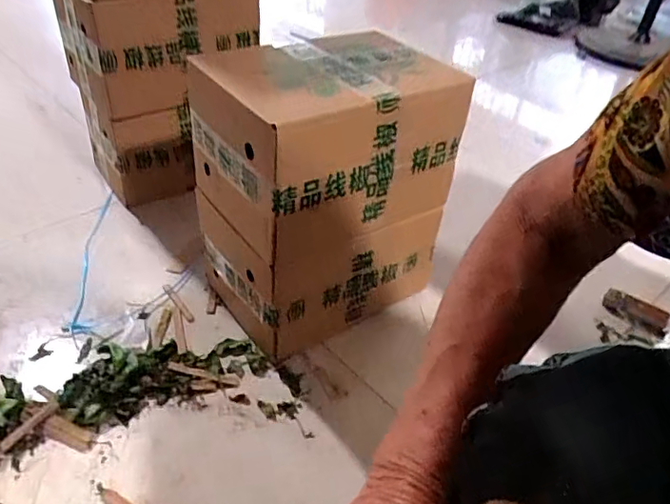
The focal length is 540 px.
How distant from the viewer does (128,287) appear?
792 millimetres

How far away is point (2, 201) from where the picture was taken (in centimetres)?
100.6

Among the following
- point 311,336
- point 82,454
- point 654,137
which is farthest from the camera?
point 311,336

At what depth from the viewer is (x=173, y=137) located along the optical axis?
2.792ft

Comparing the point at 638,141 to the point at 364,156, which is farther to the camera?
the point at 364,156

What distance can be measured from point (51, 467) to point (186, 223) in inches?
15.43

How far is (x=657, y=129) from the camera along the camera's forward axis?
0.935ft

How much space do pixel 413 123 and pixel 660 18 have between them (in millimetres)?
1568

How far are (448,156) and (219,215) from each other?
0.974ft

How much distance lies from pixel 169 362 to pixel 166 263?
187 millimetres

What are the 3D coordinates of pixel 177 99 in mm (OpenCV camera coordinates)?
(-235, -227, 810)

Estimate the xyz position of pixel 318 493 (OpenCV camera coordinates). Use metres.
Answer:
(-0.019, 0.271, 0.612)

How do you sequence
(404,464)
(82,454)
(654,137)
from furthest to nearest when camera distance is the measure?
(82,454), (404,464), (654,137)

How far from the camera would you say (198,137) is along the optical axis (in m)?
0.64

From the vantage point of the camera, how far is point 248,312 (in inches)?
28.04

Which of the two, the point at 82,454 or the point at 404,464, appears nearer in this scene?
the point at 404,464

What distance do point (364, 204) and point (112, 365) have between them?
38.2cm

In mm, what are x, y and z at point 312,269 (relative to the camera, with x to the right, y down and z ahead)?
(-27, 21, 657)

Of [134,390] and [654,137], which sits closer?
[654,137]

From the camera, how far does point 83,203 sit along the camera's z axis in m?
1.06

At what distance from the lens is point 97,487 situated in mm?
593

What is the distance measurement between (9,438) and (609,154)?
66.1 centimetres

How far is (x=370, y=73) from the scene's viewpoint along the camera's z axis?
0.61m
